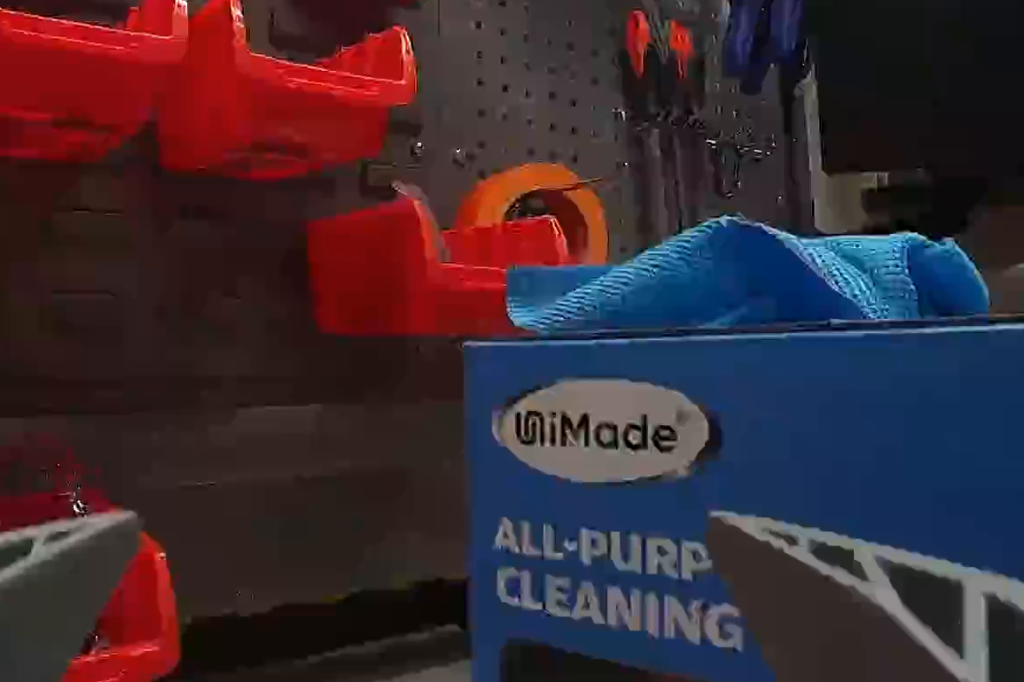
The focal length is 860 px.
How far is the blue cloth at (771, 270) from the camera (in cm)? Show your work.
Physical span ~ 15.1 cm
Edges: (507, 281), (970, 262)
Span in the image = sqrt((970 - 507)**2 + (281 - 262)**2) = 463 px
Depth = focal length * physical span / span in the image = 860 * 15.1 / 463 = 28.0 cm
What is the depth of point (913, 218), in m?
0.82
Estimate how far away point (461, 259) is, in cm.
58.9
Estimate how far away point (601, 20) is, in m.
0.77
